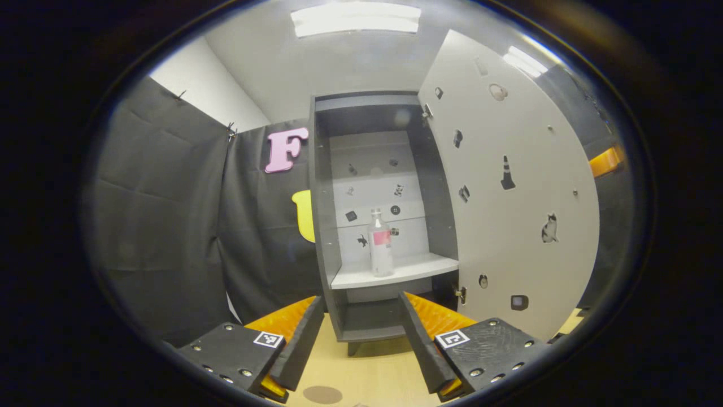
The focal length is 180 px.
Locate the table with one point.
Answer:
[372, 372]

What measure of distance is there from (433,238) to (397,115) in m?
0.56

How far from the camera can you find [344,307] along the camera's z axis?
52.8 cm

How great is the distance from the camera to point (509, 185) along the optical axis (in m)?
0.22

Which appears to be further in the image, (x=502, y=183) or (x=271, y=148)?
(x=271, y=148)

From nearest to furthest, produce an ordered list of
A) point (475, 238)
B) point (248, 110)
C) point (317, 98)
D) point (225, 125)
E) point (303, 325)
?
point (303, 325) < point (475, 238) < point (317, 98) < point (225, 125) < point (248, 110)

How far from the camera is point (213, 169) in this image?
2.873 feet

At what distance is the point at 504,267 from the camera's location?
0.768 ft

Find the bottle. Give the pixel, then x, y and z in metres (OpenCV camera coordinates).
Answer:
(381, 251), at (0.056, 0.138, 0.461)

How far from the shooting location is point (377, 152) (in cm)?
80.3

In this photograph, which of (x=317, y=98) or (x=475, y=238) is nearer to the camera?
(x=475, y=238)

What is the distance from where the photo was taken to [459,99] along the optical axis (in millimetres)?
296

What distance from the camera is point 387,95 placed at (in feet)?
1.74

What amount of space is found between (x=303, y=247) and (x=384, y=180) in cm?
57.9

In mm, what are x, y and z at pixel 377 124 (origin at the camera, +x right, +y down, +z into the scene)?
(72, -399, 703)

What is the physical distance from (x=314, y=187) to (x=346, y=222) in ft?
1.12

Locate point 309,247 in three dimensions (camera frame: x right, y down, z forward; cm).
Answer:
(-27.4, 25.3, 92.0)

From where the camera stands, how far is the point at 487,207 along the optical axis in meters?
0.29

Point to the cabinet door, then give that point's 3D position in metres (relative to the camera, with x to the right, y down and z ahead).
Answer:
[510, 198], at (0.250, -0.013, 0.223)

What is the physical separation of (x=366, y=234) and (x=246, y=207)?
29.10 inches
